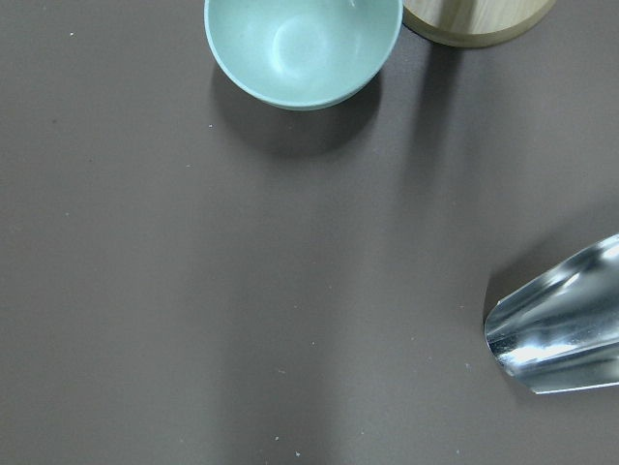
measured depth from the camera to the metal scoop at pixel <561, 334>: 30 centimeters
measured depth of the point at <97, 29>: 37 centimeters
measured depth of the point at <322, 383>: 34 centimeters
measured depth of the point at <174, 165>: 36 centimeters
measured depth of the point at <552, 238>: 33 centimeters
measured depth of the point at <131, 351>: 35 centimeters
